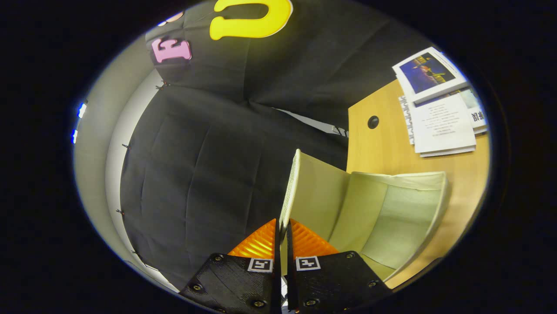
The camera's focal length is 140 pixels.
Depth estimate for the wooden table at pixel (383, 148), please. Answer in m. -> Approx. 0.380 m.
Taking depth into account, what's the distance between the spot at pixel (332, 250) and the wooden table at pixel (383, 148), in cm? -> Approx. 43.3 cm.
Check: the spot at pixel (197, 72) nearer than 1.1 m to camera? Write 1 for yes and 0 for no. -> 1
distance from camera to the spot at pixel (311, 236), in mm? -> Approx. 103 mm.
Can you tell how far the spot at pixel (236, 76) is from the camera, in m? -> Approx. 0.609 m.
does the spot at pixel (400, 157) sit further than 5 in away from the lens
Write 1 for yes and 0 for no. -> 1
